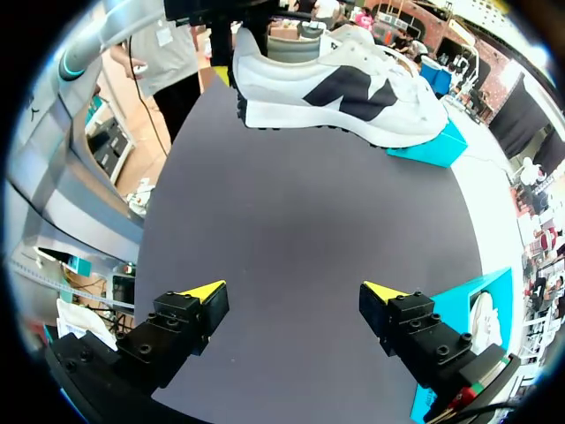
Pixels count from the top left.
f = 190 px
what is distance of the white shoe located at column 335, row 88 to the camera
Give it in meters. 0.145m
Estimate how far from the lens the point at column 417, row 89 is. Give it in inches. 5.4in
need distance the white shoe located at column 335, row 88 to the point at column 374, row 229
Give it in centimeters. 31.3cm
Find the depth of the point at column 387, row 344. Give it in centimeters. 6.7cm
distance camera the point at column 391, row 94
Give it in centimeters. 14.4cm
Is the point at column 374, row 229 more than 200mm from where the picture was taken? yes
